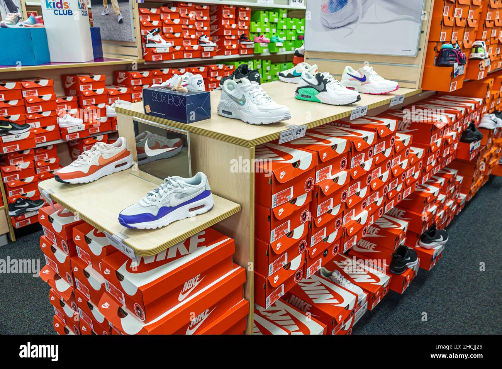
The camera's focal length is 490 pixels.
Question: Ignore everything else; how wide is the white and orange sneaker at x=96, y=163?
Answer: 0.3 feet.

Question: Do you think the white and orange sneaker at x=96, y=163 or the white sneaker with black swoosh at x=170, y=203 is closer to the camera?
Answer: The white sneaker with black swoosh.

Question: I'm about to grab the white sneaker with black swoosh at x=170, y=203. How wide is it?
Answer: 0.4 feet.

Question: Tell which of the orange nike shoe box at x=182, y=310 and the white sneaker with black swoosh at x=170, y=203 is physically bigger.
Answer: The orange nike shoe box.

